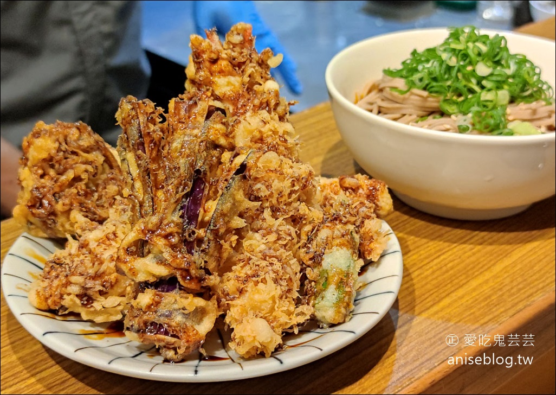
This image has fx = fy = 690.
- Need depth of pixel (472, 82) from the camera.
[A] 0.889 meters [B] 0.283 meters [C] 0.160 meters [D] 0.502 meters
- [D] 0.502 meters
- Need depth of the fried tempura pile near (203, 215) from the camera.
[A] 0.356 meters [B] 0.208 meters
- [A] 0.356 meters
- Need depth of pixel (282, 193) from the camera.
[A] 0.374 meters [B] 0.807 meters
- [A] 0.374 meters
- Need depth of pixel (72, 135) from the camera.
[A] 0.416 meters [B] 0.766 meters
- [A] 0.416 meters
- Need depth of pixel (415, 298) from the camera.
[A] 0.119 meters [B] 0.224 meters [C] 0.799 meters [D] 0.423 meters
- [D] 0.423 meters
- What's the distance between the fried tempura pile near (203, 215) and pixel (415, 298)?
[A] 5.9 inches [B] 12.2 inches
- [A] 5.9 inches
